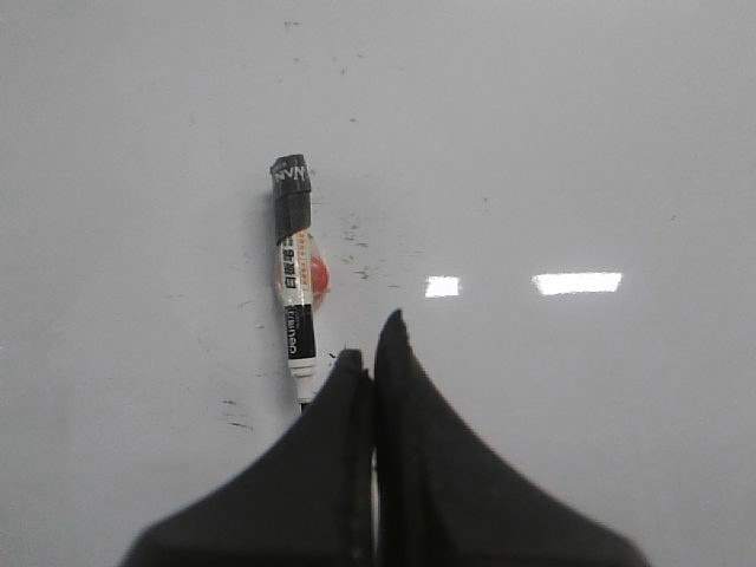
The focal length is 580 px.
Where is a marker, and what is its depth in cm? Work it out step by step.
Location: (289, 174)
Edge pixels: (279, 283), (312, 282)
Size in the image = √((312 − 279)² + (283 − 282)²) = 33 px
Physical size ≈ 1.8 cm
Distance from the camera = focal length × physical size / size in the image = 580 × 1.8 / 33 = 31.6 cm
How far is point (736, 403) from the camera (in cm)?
31.8
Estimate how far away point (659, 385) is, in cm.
32.2
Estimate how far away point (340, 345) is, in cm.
32.7
